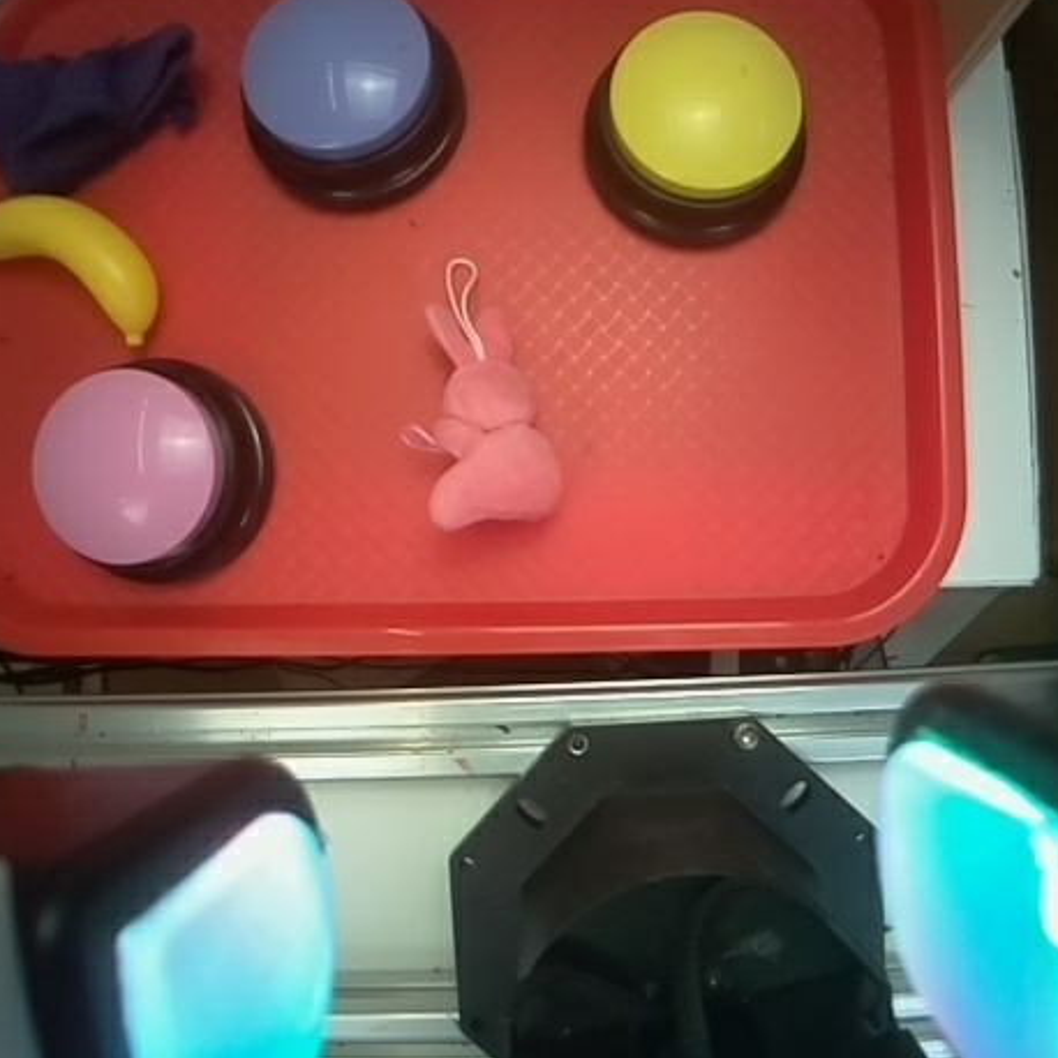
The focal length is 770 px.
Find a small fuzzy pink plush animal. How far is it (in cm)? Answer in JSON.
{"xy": [488, 440], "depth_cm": 26.0}
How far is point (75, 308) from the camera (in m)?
0.30
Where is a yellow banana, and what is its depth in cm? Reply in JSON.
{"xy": [72, 255], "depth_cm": 28.1}
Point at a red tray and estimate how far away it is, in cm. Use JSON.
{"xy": [832, 500], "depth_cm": 29.9}
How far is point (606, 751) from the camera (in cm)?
26.5
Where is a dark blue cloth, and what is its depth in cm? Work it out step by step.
Location: (77, 95)
Opposite edges: (68, 55), (84, 181)
Apparent size = sqrt((84 - 68)^2 + (181 - 55)^2) = 127 px
Real size ≈ 5.1 cm
Distance = focal length * real size / apparent size = 770 * 5.1 / 127 = 30.9 cm
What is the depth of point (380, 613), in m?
0.29
